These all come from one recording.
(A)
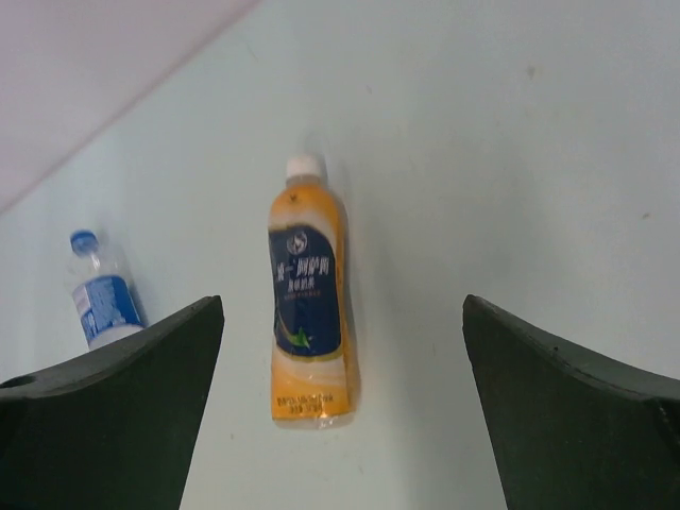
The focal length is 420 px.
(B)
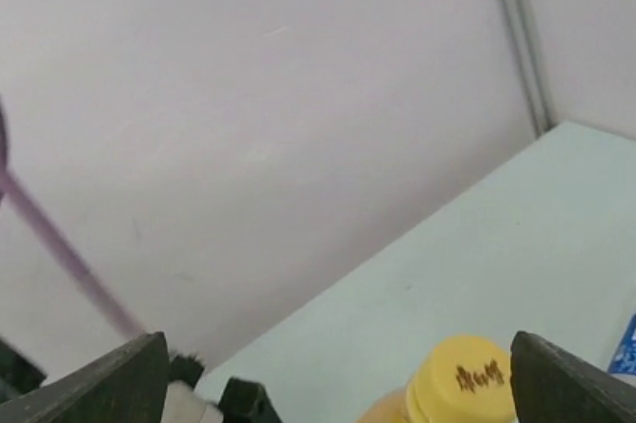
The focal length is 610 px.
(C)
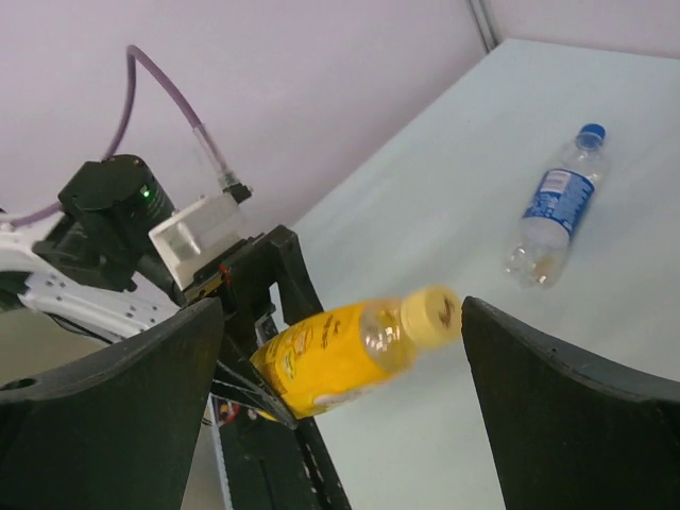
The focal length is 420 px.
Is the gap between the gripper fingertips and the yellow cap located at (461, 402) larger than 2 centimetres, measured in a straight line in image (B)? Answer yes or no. yes
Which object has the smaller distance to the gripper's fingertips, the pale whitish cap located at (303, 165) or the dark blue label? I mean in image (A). dark blue label
